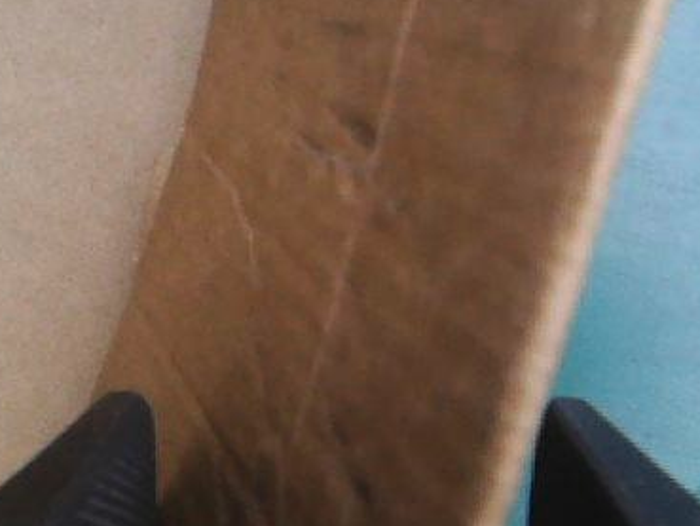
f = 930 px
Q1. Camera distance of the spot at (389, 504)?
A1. 9.0 centimeters.

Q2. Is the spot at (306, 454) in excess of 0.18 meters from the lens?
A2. Nope.

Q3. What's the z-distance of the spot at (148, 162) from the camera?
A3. 18.0 centimeters.

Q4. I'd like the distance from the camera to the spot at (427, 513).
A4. 8.5 centimeters.

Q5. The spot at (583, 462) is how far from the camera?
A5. 10.2 centimeters.

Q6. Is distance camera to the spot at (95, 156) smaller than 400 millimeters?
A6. Yep.

